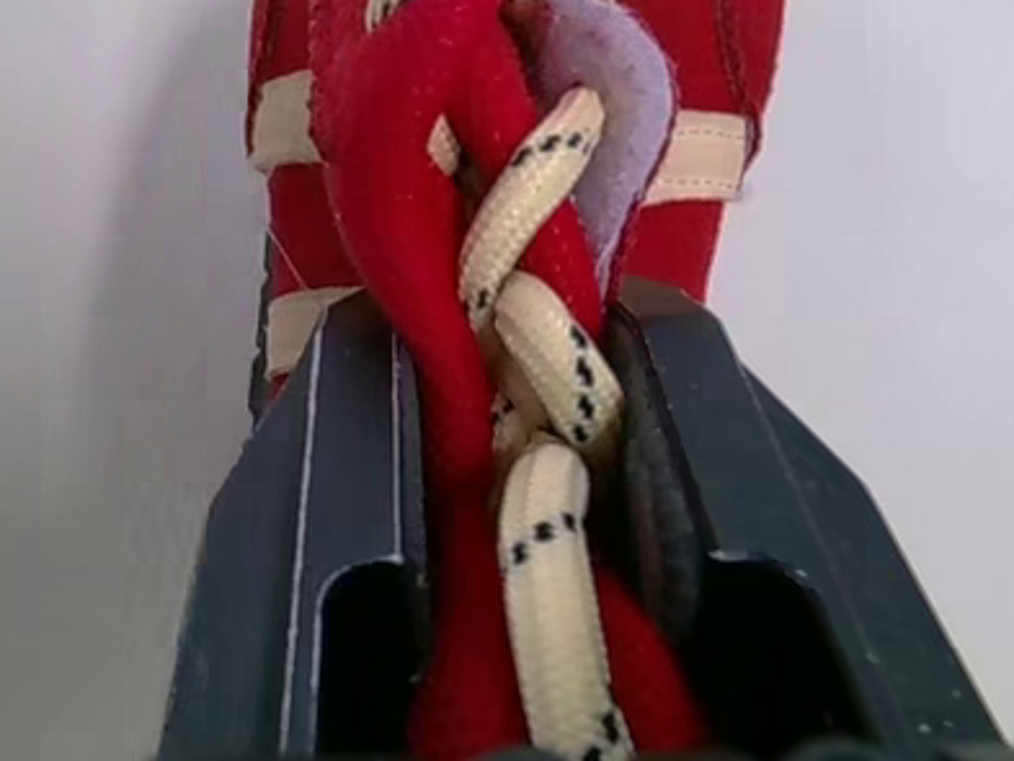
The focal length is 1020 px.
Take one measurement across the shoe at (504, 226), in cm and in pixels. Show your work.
Real span ≈ 4.5 cm
Opposite edges: (271, 201), (712, 250)
Apparent span = √((712 - 271)² + (250 - 201)²) = 444 px
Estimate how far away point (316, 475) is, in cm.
6.5
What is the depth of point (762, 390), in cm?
7.0
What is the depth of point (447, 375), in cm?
7.3
